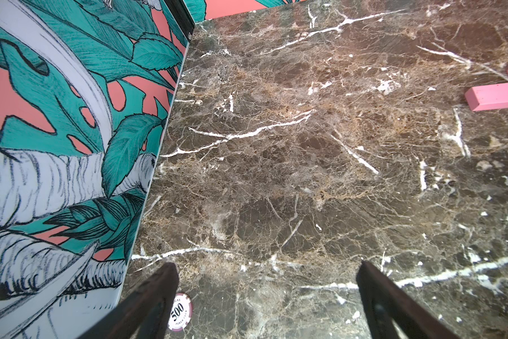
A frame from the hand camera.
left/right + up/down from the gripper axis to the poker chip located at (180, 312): 11.4 cm left, then 19.1 cm down
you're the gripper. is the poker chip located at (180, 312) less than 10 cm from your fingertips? no
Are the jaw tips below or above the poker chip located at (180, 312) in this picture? above
